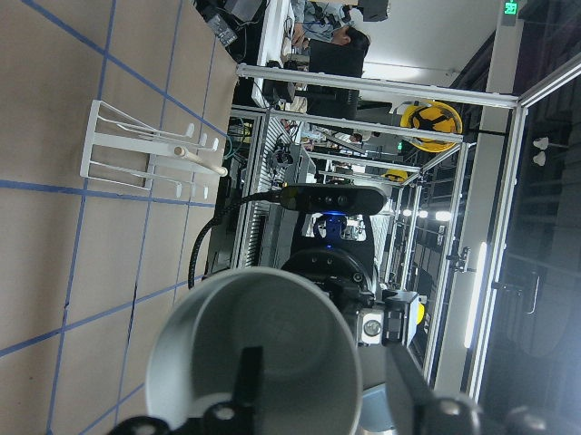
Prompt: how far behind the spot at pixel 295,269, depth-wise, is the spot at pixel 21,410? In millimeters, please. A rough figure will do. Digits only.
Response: 333

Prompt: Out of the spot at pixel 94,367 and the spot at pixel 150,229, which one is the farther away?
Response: spot at pixel 150,229

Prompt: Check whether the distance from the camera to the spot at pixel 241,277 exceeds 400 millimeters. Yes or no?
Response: No

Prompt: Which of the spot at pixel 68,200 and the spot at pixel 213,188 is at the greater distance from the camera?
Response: spot at pixel 213,188

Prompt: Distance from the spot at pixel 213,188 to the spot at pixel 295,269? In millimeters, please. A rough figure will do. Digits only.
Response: 1099

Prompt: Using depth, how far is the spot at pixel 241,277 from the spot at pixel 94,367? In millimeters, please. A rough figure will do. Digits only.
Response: 813

